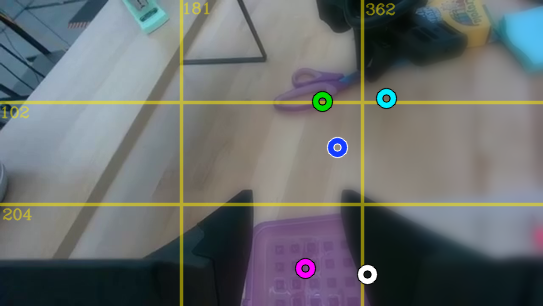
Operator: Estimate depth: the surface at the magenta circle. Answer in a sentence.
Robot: The distance from the camera to the surface at the magenta circle comes out to 26.7 cm.
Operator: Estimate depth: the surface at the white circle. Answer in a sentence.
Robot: The surface at the white circle appears at a camera distance of 8.4 cm.
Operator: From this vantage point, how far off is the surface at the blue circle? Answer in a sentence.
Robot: The surface at the blue circle lies at roughly 32.9 cm from the camera.
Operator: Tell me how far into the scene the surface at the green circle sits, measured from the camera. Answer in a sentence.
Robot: The range from the camera to the surface at the green circle is 36.7 cm.
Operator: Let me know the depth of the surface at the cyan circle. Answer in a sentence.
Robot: The z-distance from the camera to the surface at the cyan circle is 34.2 cm.
